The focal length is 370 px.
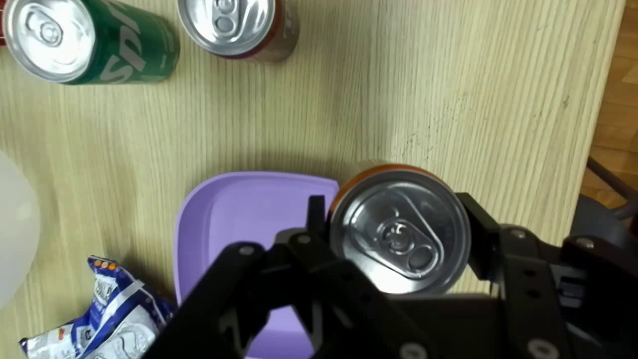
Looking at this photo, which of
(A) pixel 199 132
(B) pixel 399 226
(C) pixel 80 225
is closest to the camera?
(B) pixel 399 226

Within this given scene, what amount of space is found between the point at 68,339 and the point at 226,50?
309 millimetres

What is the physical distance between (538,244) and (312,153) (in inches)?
8.79

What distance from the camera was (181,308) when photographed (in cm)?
9.3

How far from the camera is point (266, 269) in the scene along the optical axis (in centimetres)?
11.6

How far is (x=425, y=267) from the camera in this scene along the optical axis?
145mm

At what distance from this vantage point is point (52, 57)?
0.207 m

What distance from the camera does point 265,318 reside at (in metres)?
0.120

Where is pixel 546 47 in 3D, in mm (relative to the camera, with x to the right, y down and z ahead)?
(179, -105, 291)

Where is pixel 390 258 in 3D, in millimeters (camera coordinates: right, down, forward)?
(27, 31, 145)

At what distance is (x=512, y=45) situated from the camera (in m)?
0.293

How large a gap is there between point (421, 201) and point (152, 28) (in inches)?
9.14

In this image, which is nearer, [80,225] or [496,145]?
[496,145]

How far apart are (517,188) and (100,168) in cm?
37.7

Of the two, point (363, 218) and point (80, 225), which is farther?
point (80, 225)

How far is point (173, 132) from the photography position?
326 millimetres

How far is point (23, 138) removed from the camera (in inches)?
13.20

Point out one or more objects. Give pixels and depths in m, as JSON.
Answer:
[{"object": "purple plate", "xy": [249, 204], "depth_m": 0.339}]
